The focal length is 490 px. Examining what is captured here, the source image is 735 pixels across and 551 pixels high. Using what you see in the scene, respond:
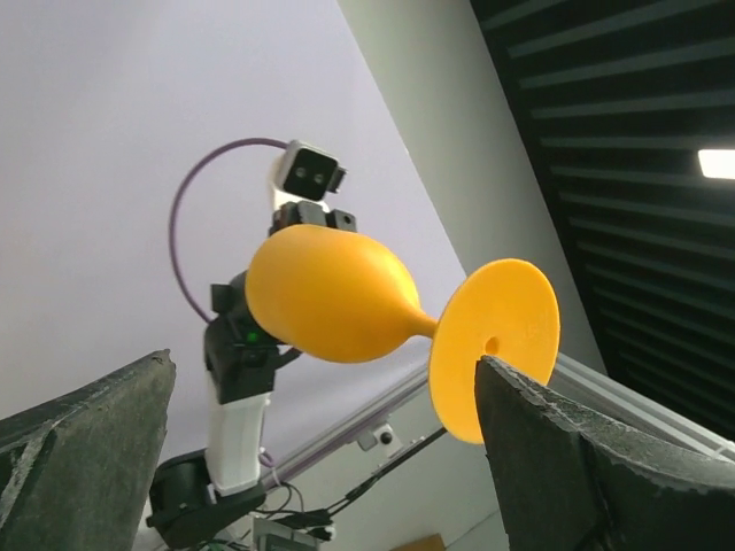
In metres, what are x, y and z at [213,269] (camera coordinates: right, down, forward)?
(-0.259, -0.011, 0.814)

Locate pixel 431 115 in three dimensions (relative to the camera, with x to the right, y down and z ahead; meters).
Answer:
(0.288, -0.731, 2.264)

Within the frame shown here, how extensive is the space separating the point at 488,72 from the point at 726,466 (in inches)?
99.33

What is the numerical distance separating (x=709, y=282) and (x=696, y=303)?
0.496 feet

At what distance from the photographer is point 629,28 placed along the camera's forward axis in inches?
67.77

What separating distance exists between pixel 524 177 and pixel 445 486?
173.4 centimetres

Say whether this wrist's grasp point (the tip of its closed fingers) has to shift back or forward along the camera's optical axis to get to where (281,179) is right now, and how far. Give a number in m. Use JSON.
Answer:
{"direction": "forward", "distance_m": 0.268}

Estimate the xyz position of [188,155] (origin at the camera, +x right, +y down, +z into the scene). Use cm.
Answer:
(-28.3, -19.0, 77.0)

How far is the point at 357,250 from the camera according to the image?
0.266m

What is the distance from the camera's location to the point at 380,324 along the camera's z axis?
0.253 metres

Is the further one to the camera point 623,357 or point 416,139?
point 623,357

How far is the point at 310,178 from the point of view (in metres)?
0.421

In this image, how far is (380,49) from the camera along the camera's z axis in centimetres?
212.8

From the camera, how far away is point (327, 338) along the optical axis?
266 millimetres

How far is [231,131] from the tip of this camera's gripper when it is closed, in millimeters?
713

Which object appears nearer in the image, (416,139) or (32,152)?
(32,152)

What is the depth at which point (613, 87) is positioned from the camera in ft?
6.324

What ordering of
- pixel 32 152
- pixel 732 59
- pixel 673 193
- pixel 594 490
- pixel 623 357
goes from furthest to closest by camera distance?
1. pixel 623 357
2. pixel 673 193
3. pixel 732 59
4. pixel 32 152
5. pixel 594 490

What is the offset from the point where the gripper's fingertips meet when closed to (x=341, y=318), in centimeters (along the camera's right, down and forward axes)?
(-0.1, -0.3, 11.0)

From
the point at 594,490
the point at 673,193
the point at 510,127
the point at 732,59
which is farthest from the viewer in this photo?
the point at 510,127

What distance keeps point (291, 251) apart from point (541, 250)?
2.554 meters

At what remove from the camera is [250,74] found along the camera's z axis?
77.3 cm

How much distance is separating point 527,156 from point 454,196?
46.0cm

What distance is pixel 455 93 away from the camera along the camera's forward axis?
2291 mm

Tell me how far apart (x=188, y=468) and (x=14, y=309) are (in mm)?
403

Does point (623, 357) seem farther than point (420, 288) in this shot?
Yes

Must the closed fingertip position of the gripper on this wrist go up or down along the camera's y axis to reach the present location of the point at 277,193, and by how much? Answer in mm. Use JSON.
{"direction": "up", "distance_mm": 95}
